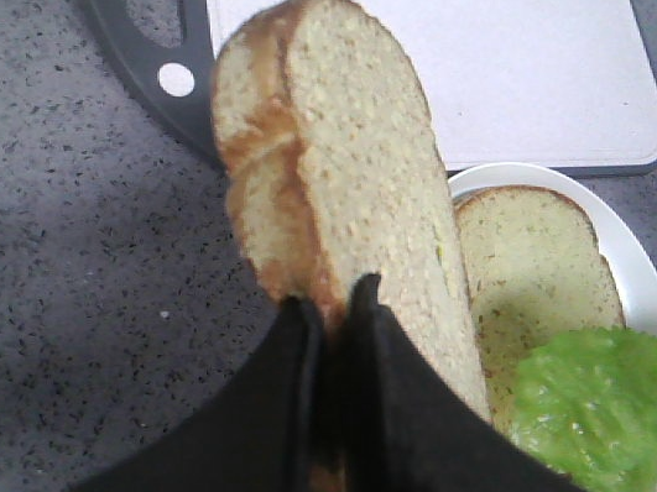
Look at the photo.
Prompt: I'm checking: pixel column 616, row 127 further than 0.2 m from the camera? Reply YES or NO.
Response: YES

Prompt: Is it the case that pixel column 653, row 89 is closer to the camera than pixel column 374, row 317? Reply YES or NO.
Response: NO

Prompt: Need to know the nearer one: pixel column 415, row 415 or pixel column 533, row 25.
Response: pixel column 415, row 415

Prompt: What distance is pixel column 521, row 371 from the camera at?
Response: 0.26 m

Prompt: How far away from the viewer does pixel column 359, row 71 sit?
Response: 0.15 m

